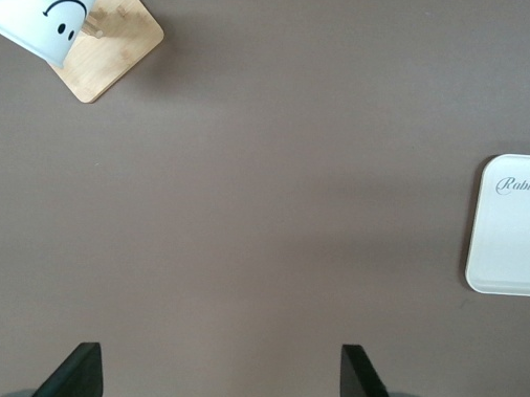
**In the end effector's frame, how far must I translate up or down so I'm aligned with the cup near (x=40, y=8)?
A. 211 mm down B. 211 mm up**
B

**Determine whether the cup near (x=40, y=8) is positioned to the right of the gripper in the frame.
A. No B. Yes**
A

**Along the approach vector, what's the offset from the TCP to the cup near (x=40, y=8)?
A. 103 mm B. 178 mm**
B

